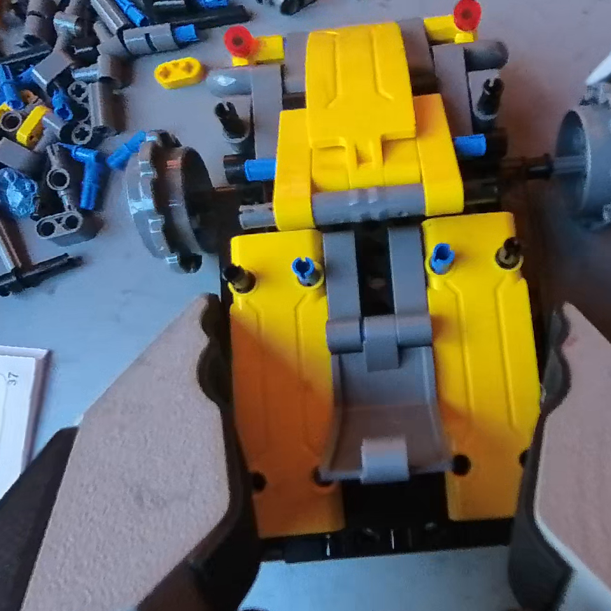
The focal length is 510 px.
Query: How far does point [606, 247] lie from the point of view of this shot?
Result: 153 mm
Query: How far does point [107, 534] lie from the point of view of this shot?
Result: 73 mm
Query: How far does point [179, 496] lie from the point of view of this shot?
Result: 78 mm
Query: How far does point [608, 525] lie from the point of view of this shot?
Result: 63 mm
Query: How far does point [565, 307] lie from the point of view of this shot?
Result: 113 mm
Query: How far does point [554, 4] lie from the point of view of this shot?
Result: 175 mm
